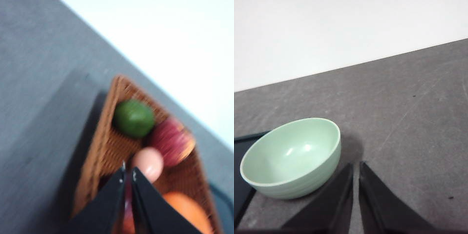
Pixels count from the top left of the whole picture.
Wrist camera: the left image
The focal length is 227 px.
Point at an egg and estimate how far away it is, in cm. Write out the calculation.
Location: (147, 164)
Edge pixels: (137, 152), (161, 172)
Size in pixels = sqrt((161 - 137)^2 + (172 - 152)^2) = 31 px
Physical size: about 4.1 cm
Depth = focal length * physical size / size in pixels = 227 * 4.1 / 31 = 30.0 cm
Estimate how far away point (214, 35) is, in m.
0.665
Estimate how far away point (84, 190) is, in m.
0.186
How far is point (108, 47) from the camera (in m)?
0.630
